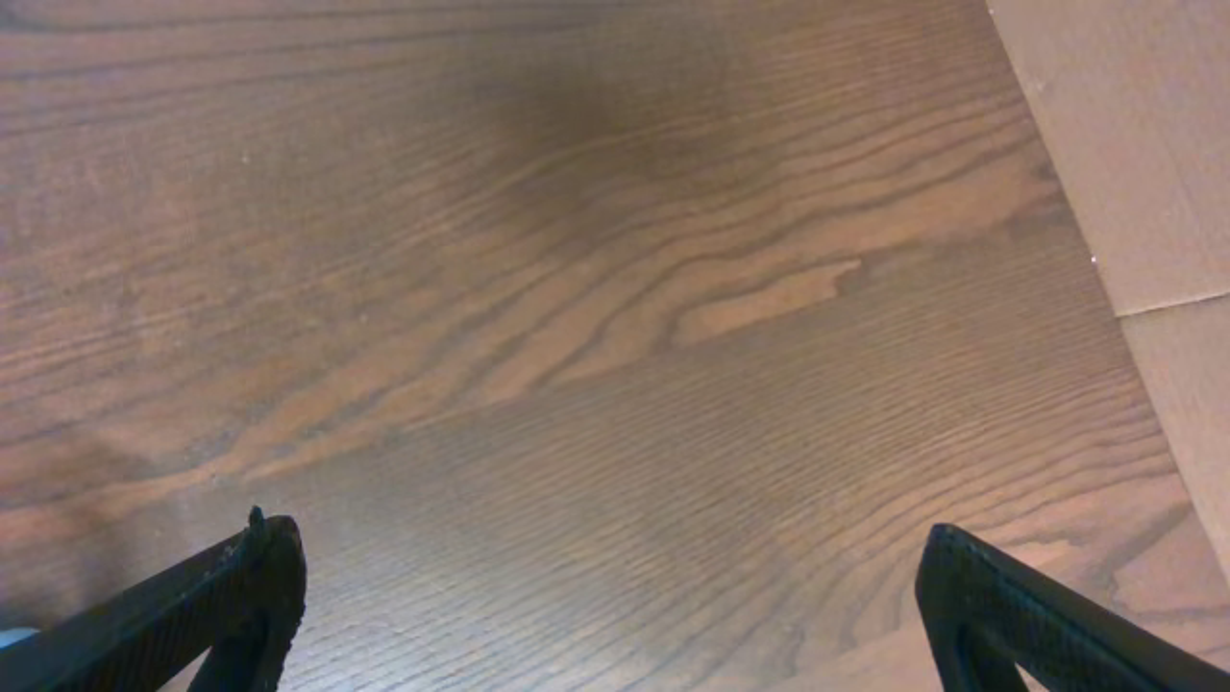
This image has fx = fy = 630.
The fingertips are 225 mm off the table.
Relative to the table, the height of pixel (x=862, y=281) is 0 mm.
